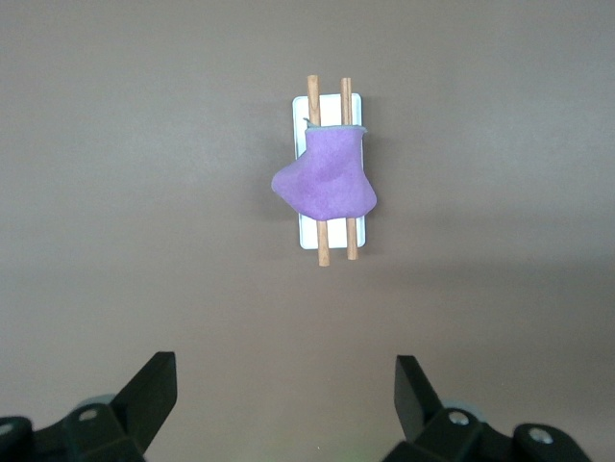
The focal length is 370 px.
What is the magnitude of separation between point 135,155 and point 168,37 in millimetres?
194

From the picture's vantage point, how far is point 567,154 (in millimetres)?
578

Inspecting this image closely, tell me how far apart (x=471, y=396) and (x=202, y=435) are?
492mm

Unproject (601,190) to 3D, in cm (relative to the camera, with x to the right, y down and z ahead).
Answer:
(45.9, -7.1, 58.3)

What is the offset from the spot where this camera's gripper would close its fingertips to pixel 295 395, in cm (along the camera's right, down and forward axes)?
(-1.7, 22.3, 49.9)

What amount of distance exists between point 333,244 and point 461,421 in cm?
50.8

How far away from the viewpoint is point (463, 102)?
0.575 metres

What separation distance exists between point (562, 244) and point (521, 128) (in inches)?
7.88

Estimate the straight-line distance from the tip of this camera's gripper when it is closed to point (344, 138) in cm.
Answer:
35.0

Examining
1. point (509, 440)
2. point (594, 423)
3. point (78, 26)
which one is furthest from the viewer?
point (594, 423)

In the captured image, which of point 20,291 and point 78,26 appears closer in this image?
point 78,26

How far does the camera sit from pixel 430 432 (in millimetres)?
101

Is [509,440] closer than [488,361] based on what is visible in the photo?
Yes

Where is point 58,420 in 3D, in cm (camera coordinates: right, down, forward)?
(-47.4, 34.7, 69.3)

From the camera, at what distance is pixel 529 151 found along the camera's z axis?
58.0 cm

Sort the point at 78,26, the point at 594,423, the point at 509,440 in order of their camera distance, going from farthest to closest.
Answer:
the point at 594,423
the point at 78,26
the point at 509,440

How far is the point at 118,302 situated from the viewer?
653 mm

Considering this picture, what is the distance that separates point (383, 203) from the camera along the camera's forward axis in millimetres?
605

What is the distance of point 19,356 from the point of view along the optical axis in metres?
0.677

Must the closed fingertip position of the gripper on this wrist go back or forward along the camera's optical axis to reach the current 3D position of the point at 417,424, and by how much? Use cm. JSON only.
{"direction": "back", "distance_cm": 4.2}

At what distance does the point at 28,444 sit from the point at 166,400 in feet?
0.165

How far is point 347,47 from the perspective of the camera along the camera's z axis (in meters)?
0.571

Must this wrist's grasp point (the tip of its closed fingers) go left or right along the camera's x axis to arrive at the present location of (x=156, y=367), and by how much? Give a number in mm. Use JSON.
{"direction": "left", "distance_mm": 49}

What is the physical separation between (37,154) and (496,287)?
31.40 inches

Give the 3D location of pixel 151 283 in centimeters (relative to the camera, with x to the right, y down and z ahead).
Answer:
(-27.7, 8.4, 64.5)

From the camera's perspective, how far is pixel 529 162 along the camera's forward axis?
22.95 inches

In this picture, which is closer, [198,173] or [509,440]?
[509,440]
